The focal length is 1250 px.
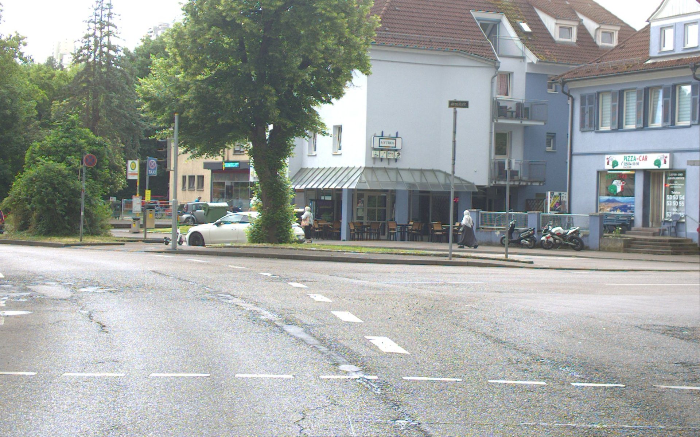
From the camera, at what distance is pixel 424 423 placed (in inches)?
334

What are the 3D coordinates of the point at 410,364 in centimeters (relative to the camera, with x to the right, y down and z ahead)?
(59, 138, 1158)

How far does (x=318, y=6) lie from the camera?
35.2 metres

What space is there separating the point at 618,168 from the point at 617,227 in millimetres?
2488

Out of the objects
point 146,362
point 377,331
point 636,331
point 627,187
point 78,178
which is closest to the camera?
point 146,362

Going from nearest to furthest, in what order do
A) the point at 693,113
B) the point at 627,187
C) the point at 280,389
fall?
the point at 280,389 → the point at 693,113 → the point at 627,187

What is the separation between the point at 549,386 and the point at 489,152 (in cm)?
4831

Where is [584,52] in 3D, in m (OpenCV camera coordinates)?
(11.61, -7.87, 61.28)

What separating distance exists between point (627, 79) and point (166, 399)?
148ft

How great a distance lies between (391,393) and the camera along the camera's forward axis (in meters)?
9.67

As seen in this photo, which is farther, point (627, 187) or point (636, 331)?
point (627, 187)

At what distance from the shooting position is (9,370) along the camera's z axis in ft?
34.9

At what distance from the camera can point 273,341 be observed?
43.0 feet

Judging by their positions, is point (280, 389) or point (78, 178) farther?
point (78, 178)

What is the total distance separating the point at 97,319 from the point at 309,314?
2.78 m

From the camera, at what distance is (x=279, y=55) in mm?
37601

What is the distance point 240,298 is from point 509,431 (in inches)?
411

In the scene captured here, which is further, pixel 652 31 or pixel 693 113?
pixel 652 31

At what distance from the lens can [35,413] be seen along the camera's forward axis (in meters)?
8.55

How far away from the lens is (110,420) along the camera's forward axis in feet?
27.3

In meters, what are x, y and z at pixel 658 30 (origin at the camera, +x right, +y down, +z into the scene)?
(13.36, -7.82, 53.61)

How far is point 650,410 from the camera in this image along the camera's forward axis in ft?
30.8

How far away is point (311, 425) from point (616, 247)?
41.1m
